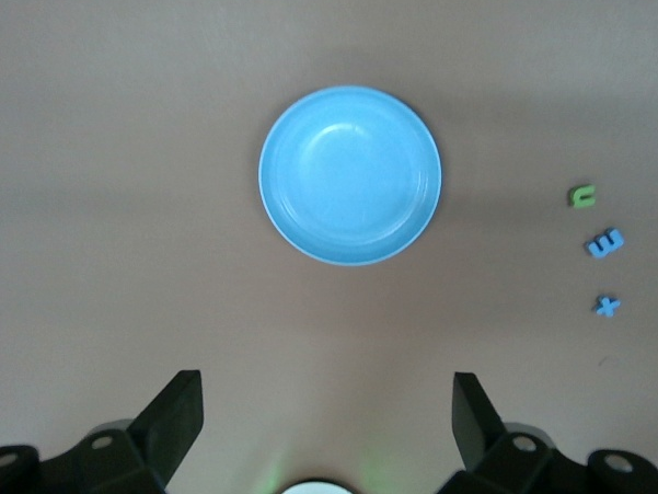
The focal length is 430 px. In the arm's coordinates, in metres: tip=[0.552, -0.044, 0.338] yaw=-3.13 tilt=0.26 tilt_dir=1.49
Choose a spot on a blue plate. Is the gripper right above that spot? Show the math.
Blue plate: at (350, 177)
Where the gripper would land: (351, 188)
Gap right in the image ≈ -0.001 m
Gap up in the image ≈ 0.012 m
Image right, in the arm's axes = (cos(yaw), sin(yaw)) = (cos(-3.13), sin(-3.13)) = (-1.000, -0.012)
Image up, in the arm's axes = (-sin(yaw), cos(yaw)) = (0.012, -1.000)
Move = gap right × image right + gap up × image up = -0.001 × (-1.000, -0.012) + 0.012 × (0.012, -1.000) = (0.001, -0.012) m
Goal = tip + move = (0.552, -0.044) + (0.001, -0.012) = (0.553, -0.056) m
Length of the move = √(0.001² + (-0.012)²) = 0.012 m
Lined up (within 0.02 m)? 0.012 < 0.02, so yes
